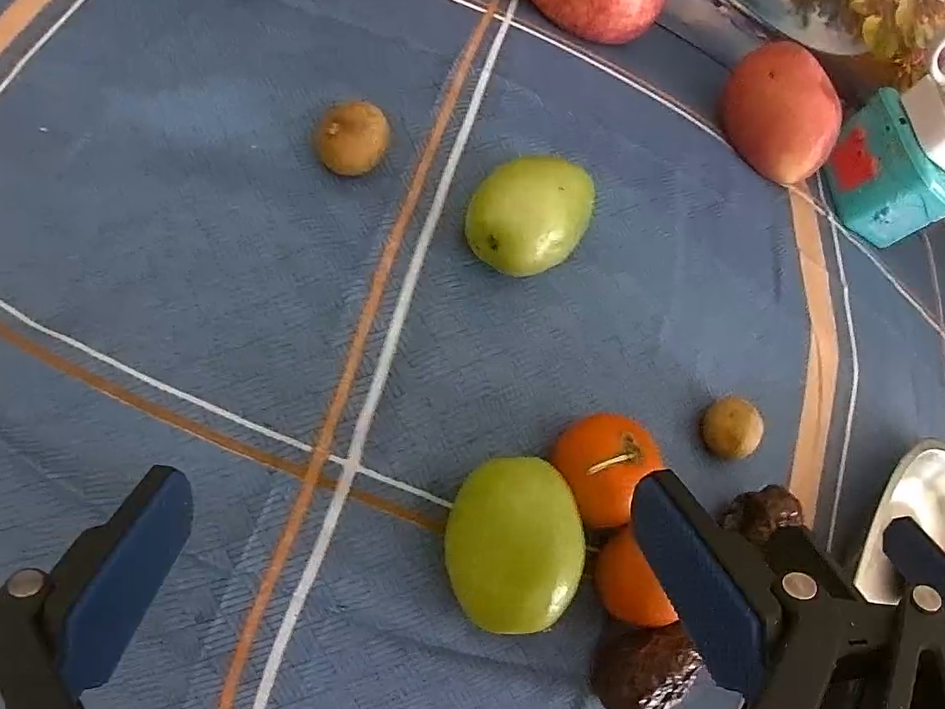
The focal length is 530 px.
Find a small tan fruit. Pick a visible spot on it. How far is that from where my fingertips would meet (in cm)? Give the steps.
Where the fingertips would meet: at (405, 451), depth ≈ 13.1 cm
Small tan fruit: at (353, 134), depth ≈ 17.1 cm
Forward = object depth − fingertip depth = 17.1 − 13.1 = 4.0 cm
Right of the fingertips ≈ -1.8 cm
Down from the fingertips ≈ -9.5 cm
Total distance = √(forward² + right² + down²) = √(4.0² + (-1.8)² + (-9.5)²) = 10.5 cm
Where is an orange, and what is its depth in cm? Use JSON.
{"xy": [630, 592], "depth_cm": 13.4}
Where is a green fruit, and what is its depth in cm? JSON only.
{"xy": [516, 538], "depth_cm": 12.6}
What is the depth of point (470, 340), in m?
0.174
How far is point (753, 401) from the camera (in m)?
0.190
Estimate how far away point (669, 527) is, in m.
0.087
